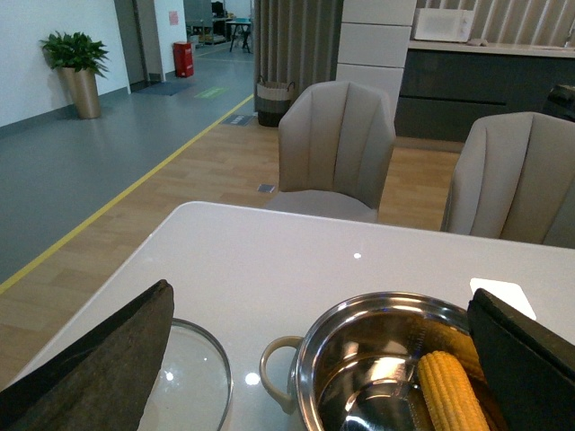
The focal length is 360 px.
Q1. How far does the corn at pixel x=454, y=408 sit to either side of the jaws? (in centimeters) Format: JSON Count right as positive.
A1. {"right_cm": 15.9}

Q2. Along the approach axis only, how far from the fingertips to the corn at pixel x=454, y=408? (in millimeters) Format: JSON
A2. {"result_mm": 136}

